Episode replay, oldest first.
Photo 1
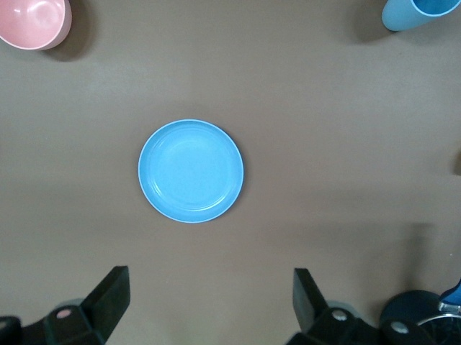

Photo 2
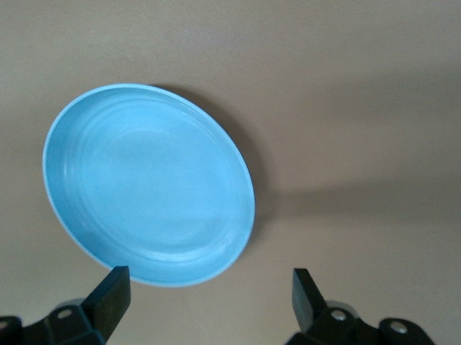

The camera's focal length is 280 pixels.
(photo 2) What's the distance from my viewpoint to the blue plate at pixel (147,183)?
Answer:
around 0.271 m
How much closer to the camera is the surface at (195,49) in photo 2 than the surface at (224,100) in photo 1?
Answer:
0.305 m
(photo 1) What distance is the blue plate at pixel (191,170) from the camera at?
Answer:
around 0.548 m
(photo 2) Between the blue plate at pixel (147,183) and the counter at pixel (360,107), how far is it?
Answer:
around 0.200 m
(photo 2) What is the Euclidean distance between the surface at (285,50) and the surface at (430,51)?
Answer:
around 0.101 m
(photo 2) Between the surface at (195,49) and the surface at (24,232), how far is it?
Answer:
around 0.306 m
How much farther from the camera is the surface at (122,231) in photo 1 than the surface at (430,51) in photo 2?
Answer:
0.388 m
